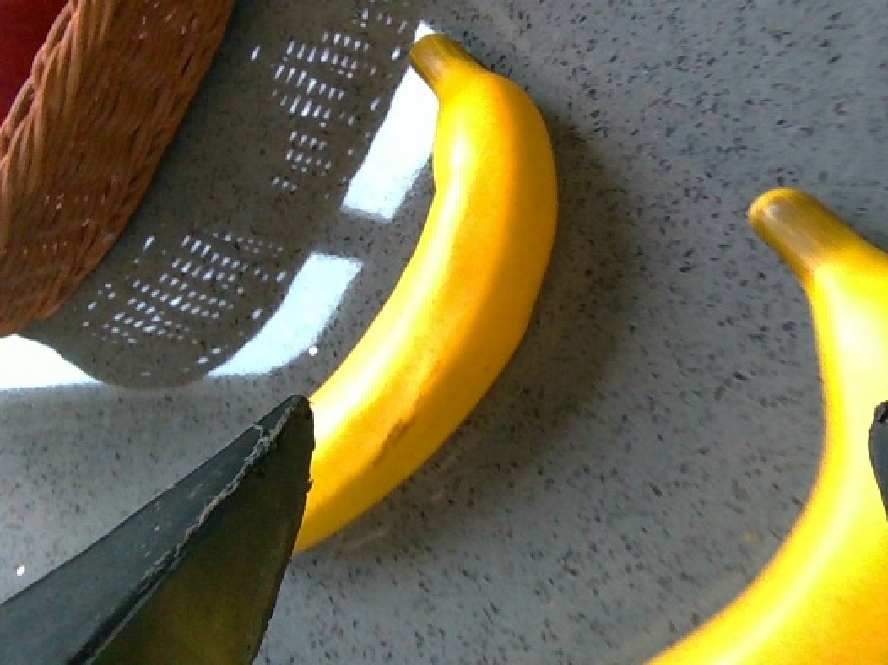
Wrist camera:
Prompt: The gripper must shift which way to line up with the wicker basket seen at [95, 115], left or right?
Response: left

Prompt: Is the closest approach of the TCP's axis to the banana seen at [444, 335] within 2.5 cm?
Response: nope

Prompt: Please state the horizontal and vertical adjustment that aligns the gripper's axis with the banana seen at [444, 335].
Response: 3 cm to the left / 4 cm down

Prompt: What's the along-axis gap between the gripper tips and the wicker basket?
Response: roughly 15 cm

